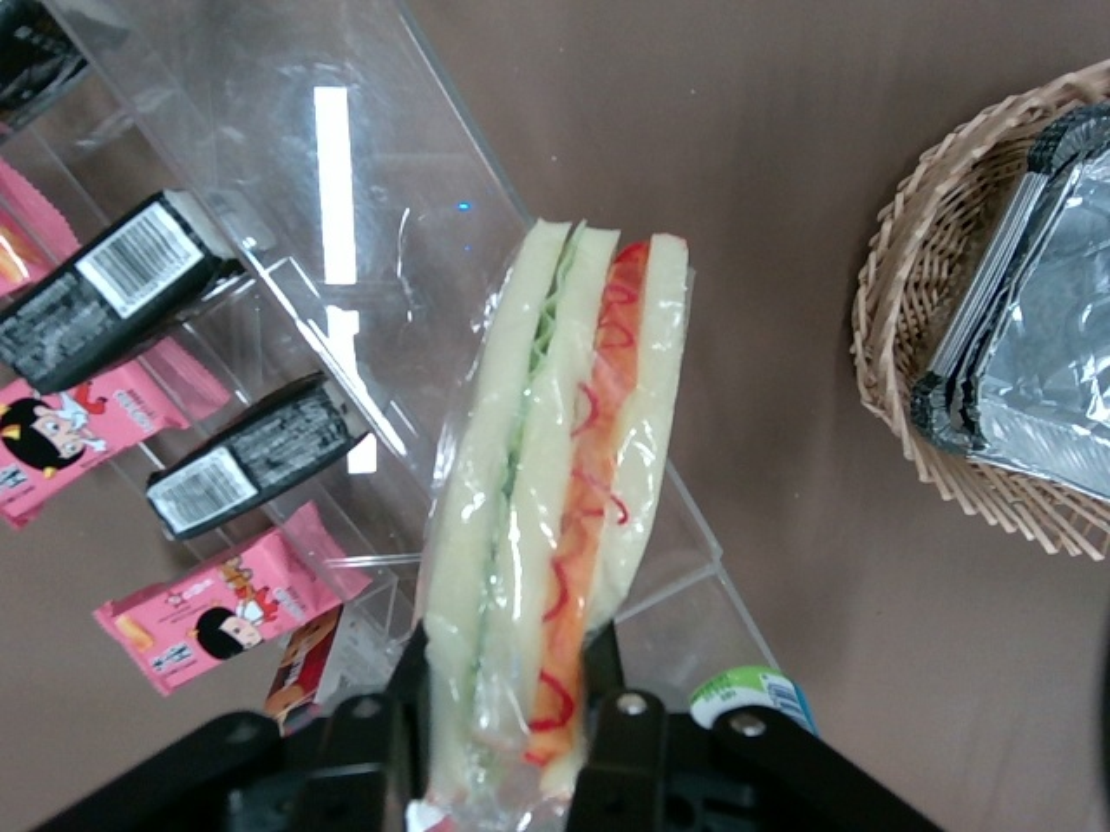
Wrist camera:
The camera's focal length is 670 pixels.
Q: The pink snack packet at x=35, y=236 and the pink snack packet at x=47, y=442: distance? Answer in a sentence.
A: It comes to 0.088 metres.
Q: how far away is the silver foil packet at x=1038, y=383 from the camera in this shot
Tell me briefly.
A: Roughly 0.337 metres.
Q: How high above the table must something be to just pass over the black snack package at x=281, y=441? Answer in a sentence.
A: It reaches 0.145 metres.
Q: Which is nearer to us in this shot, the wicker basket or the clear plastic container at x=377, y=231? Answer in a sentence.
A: It looks like the clear plastic container is nearer.
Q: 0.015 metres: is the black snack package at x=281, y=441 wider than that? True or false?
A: true
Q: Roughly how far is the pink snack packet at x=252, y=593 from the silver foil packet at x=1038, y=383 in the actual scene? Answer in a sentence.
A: I get 0.406 metres.
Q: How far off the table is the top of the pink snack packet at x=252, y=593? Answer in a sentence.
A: Its top is 0.068 metres up.
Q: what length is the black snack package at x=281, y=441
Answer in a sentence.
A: It comes to about 0.075 metres.
